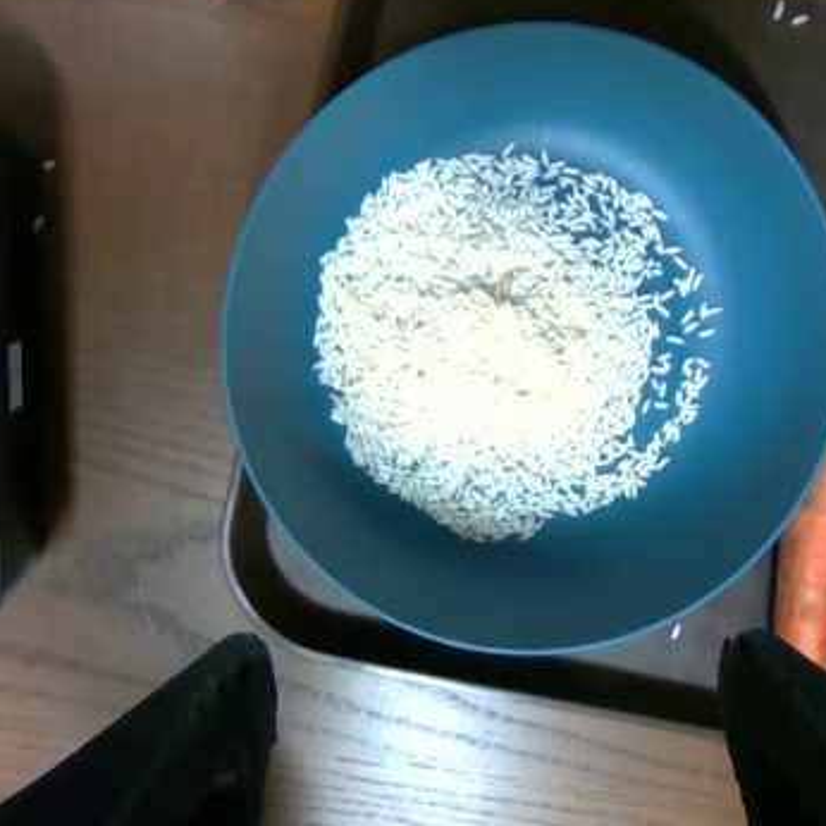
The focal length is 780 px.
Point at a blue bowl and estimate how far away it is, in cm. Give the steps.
Pixel: (576, 89)
Edge pixels: (535, 25), (535, 652)
Span in pixels = 652 - 25 = 627 px
Real span: about 20.8 cm
Depth = focal length * real span / span in pixels = 780 * 20.8 / 627 = 25.9 cm
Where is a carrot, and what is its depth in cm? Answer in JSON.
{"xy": [815, 555], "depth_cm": 29.3}
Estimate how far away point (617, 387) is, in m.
0.298
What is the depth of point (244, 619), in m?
0.304
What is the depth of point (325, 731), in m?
0.315
